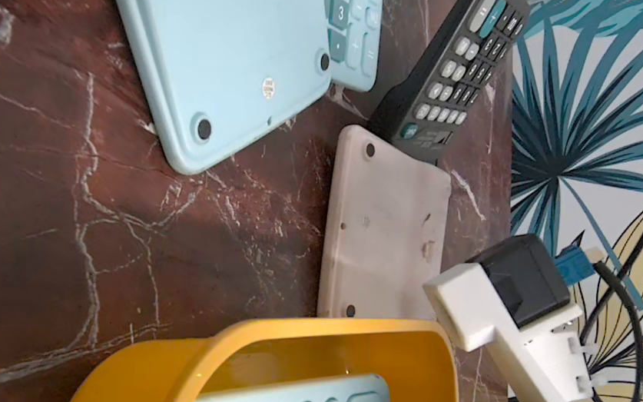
Prompt: Guess how far the surface at (80, 222) is from the lens.
Response: 17.3 cm

Prompt: Is the surface at (282, 111) set back farther from the camera than the surface at (21, 144)? Write 1 for yes and 0 for no.
Response: 1

Prompt: Check whether the distance from the camera to the surface at (120, 48) is below 40 cm. Write 1 for yes and 0 for no.
Response: 1

